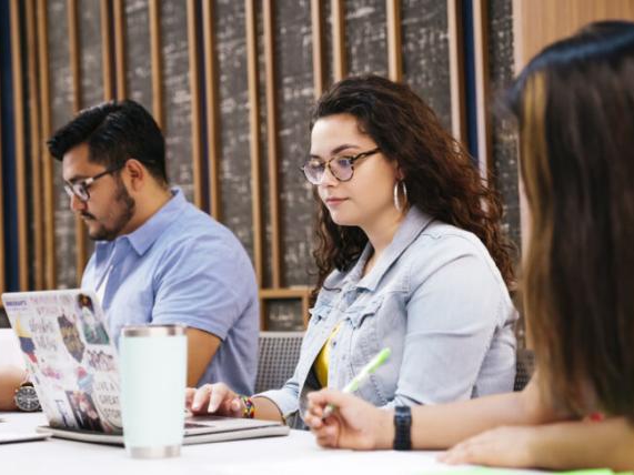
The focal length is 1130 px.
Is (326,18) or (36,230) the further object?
(36,230)

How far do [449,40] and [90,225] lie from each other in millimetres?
1301

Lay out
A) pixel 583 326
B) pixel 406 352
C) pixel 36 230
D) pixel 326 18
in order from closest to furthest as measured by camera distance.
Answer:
pixel 583 326 < pixel 406 352 < pixel 326 18 < pixel 36 230

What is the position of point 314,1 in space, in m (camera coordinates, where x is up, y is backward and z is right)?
(0.86, -4.12, -0.01)

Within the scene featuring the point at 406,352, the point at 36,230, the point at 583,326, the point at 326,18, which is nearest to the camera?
the point at 583,326

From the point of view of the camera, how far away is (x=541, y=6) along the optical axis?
2.89 m

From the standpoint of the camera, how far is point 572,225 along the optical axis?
3.91 ft

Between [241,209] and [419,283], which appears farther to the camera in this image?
[241,209]

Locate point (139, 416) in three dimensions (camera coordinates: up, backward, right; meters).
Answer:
(-0.23, -1.46, -0.23)

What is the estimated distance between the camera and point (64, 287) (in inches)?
204

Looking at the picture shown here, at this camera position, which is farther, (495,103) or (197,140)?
(197,140)

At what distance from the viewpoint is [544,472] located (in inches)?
50.6

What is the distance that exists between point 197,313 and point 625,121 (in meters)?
1.76

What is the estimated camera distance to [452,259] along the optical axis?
209cm

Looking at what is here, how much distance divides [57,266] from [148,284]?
8.04 ft

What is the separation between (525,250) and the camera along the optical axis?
129 cm

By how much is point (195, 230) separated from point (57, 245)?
243cm

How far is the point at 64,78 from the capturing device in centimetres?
525

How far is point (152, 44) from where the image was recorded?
4785mm

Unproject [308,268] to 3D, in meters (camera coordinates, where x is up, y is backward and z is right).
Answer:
(-0.11, -4.19, -0.03)

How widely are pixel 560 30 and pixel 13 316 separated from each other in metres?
1.69

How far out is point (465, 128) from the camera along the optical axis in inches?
142

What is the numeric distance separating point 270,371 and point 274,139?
1.71 metres
